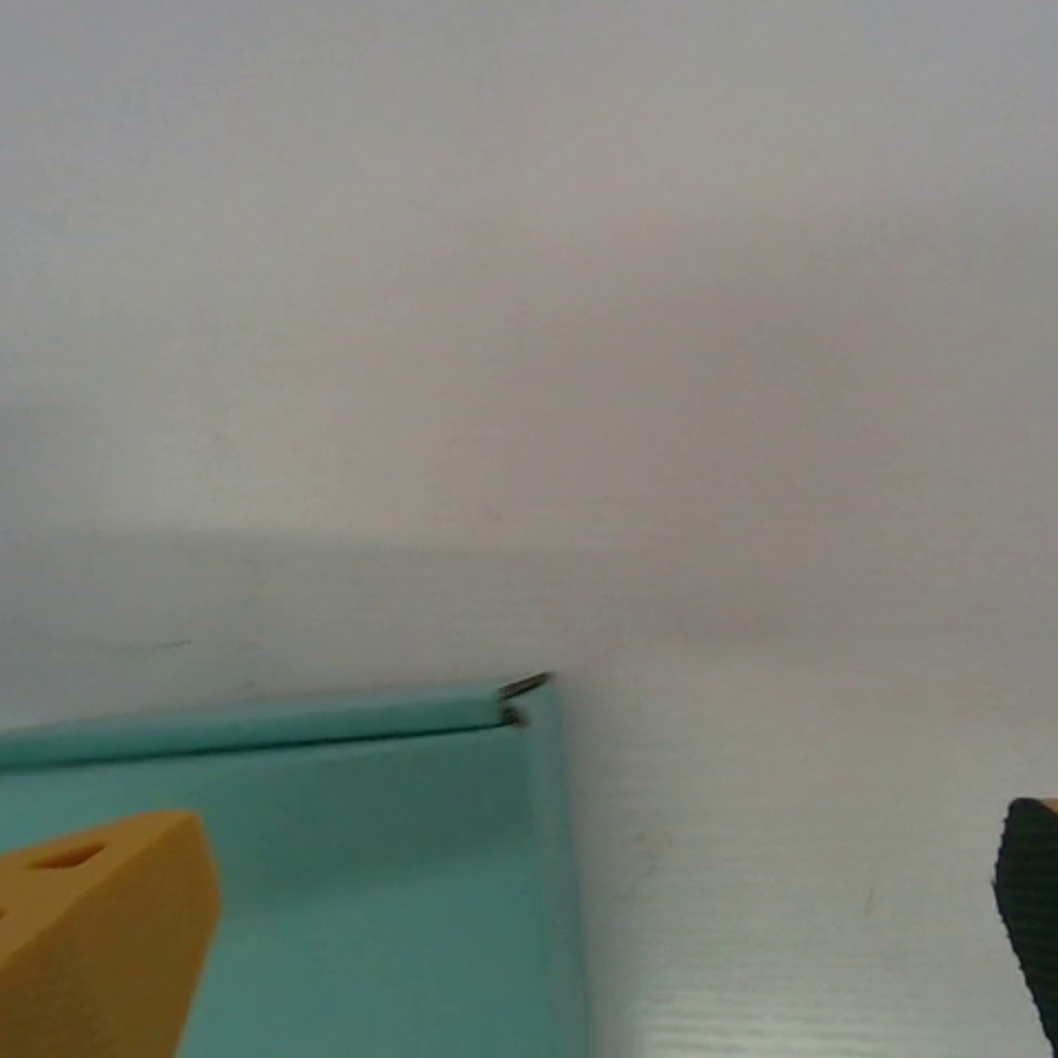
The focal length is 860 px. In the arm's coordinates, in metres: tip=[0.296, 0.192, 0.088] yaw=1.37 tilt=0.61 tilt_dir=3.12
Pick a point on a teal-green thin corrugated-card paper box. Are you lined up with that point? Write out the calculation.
Teal-green thin corrugated-card paper box: pixel (382, 902)
Spot straight below the gripper: (670, 767)
Error right in the image ≈ -0.051 m
Error up in the image ≈ -0.023 m
Image right, in the arm's axes = (cos(yaw), sin(yaw)) = (cos(1.37), sin(1.37)) = (0.199, 0.980)
Image up, in the arm's axes = (-sin(yaw), cos(yaw)) = (-0.980, 0.199)
Move = error right × image right + error up × image up = -0.051 × (0.199, 0.980) + (-0.023) × (-0.980, 0.199) = (0.012, -0.055) m
Target = tip + move = (0.296, 0.192) + (0.012, -0.055) = (0.308, 0.137) m
Distance to move = √(0.012² + (-0.055)²) = 0.056 m
Lined up (within 0.02 m)? 0.056 ≥ 0.02, so no
